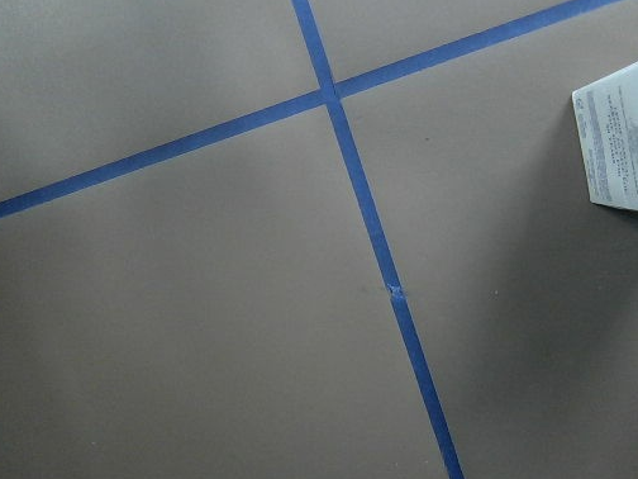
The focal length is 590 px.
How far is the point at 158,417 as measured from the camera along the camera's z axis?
406 millimetres

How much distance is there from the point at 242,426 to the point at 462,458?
14.9 cm

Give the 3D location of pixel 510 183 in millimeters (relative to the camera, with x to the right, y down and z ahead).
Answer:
(119, -35, 362)

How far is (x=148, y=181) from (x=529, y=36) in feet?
0.834

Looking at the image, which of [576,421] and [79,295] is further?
[79,295]

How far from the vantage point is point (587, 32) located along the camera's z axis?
346mm

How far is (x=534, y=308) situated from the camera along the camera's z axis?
370 millimetres

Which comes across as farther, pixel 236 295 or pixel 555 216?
pixel 236 295

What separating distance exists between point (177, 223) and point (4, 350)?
152mm

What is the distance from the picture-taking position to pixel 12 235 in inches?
15.78

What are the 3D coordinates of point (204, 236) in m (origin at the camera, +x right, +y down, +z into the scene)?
(-0.074, -0.002, 0.387)

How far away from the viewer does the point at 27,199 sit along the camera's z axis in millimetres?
396

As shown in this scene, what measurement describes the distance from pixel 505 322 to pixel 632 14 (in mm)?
201

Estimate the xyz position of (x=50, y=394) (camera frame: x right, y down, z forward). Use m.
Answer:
(-0.184, 0.106, 0.412)

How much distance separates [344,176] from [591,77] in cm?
16.1

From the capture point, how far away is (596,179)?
338 mm

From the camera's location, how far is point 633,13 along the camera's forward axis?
0.341 metres

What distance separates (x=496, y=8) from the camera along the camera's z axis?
0.350 meters

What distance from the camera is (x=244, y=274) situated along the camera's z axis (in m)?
0.387

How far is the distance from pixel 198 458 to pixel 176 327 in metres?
0.092
